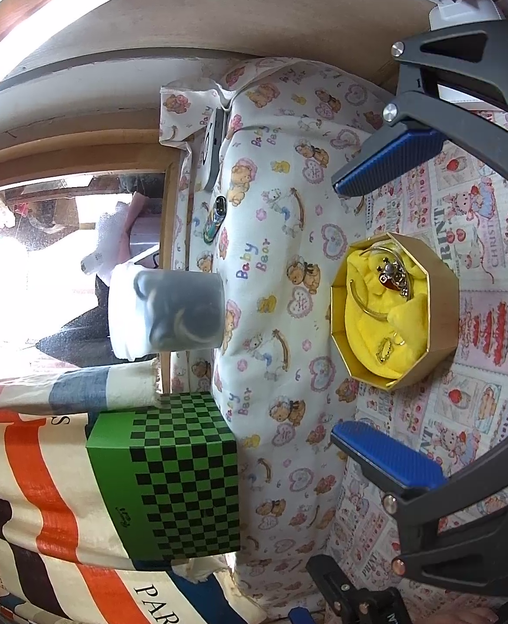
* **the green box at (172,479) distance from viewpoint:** 18.9 centimeters.
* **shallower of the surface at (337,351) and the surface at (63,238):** The surface at (337,351).
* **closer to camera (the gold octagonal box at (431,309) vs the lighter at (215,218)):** The gold octagonal box.
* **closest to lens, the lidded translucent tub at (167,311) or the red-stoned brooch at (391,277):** The red-stoned brooch.
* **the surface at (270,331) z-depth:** 23.4 centimeters.
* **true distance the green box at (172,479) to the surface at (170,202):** 34.3 centimeters.
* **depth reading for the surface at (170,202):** 34.5 centimeters.
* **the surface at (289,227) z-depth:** 22.6 centimeters.
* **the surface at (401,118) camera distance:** 5.4 centimeters.
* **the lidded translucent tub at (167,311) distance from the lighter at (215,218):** 9.8 centimeters.
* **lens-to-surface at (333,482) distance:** 26.7 centimeters.
